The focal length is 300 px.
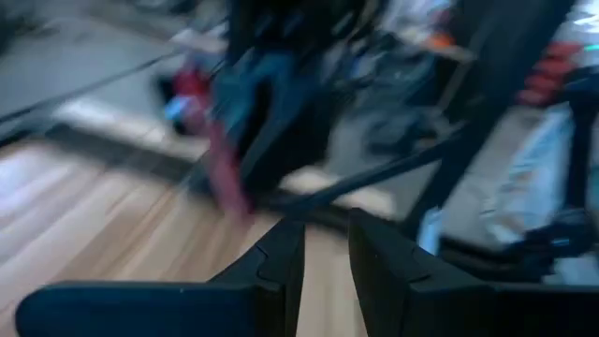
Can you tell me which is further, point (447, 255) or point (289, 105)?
point (447, 255)

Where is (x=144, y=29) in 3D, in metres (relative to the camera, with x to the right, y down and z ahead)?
(-2.246, -2.026, 4.297)

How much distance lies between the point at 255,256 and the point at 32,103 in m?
2.93

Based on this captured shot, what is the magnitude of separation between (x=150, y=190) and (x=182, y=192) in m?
0.05

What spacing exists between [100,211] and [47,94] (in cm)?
261.5

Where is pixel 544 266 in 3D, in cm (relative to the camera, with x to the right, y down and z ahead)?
(45.0, 17.7, 55.5)

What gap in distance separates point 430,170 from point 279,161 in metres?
0.39

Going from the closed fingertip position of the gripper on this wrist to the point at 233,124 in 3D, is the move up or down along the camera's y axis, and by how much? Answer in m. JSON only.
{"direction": "up", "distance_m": 0.045}

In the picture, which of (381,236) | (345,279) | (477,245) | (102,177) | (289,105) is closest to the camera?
(381,236)

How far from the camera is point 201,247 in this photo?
45.8 centimetres

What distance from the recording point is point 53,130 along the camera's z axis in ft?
1.84

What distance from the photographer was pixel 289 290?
0.06 meters

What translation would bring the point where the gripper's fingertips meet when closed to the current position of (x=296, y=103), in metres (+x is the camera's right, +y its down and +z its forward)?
(-0.013, -0.057, 0.063)

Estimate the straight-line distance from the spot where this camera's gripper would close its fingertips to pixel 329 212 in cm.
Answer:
48.1

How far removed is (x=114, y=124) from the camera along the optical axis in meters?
0.64

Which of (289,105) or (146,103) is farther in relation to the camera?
(146,103)

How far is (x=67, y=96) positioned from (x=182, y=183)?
254.9cm

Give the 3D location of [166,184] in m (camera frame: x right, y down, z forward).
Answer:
(-0.247, 0.025, 0.551)

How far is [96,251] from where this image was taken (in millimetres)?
405

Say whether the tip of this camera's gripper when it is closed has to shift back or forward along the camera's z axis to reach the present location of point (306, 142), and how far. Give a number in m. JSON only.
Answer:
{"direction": "forward", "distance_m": 0.071}

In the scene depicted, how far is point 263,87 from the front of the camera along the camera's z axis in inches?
7.47

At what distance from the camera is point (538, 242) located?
0.55 meters

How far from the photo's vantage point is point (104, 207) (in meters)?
0.47

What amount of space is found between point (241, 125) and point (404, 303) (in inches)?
5.23

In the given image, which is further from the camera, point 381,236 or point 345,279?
point 345,279

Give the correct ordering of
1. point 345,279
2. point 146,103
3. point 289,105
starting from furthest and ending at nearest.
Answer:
point 146,103 → point 345,279 → point 289,105

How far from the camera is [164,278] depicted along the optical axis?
40.0 centimetres
